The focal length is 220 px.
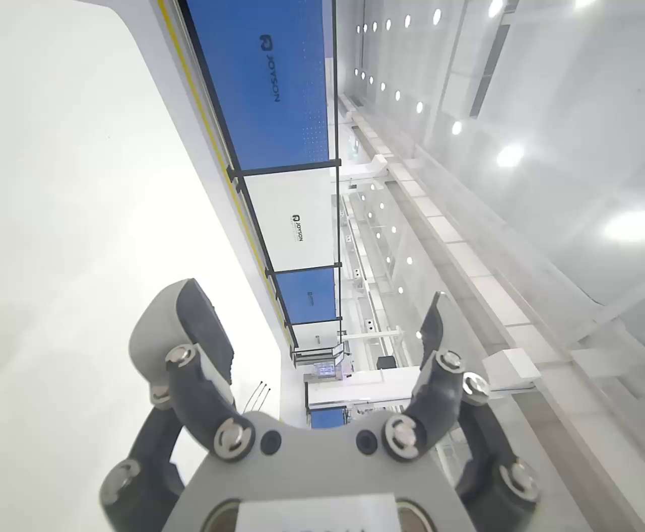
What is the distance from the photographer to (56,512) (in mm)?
163

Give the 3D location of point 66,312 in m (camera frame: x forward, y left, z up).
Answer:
(0.176, 0.195, -0.033)

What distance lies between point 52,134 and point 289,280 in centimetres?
214.5

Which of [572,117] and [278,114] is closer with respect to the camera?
[278,114]

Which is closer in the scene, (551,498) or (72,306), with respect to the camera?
(72,306)

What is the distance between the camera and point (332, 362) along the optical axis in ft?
10.04

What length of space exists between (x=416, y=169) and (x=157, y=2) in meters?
4.83

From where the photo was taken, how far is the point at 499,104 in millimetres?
2935

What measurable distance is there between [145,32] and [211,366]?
191.0 centimetres

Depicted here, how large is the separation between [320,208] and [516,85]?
9.939ft

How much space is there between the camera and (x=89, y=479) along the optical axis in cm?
18.7

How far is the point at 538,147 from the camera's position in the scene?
2.60 meters

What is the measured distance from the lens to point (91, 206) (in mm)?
200

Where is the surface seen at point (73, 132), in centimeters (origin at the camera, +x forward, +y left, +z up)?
(18.7, 20.1, 11.5)

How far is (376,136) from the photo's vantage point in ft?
19.24

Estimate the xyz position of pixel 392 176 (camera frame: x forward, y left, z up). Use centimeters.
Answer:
(522.1, -179.9, 220.3)

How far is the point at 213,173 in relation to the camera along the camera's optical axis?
67.32 inches

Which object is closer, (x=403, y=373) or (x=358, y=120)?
(x=403, y=373)

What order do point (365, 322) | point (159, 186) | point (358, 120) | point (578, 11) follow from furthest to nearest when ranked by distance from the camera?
point (358, 120)
point (365, 322)
point (578, 11)
point (159, 186)

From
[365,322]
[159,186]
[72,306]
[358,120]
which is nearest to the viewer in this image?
[72,306]

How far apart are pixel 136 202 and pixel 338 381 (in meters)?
3.65

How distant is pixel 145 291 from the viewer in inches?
10.15

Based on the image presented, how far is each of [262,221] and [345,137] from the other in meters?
5.48
